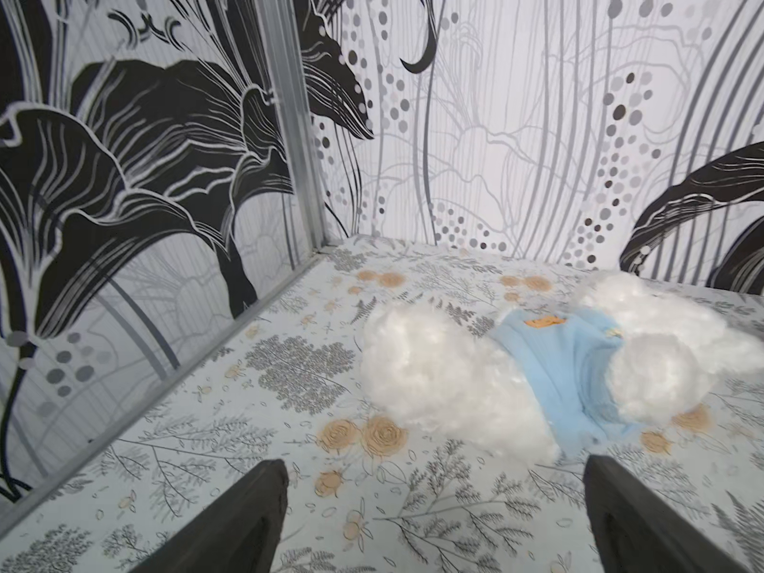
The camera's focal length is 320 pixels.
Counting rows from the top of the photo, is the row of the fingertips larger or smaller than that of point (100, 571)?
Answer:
smaller
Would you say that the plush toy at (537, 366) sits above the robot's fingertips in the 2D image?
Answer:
yes
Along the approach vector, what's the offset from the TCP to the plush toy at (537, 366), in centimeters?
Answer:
11.7
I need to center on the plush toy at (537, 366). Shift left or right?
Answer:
right
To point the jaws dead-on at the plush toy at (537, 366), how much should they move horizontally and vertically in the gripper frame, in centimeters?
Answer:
7.6 right, then 6.1 down
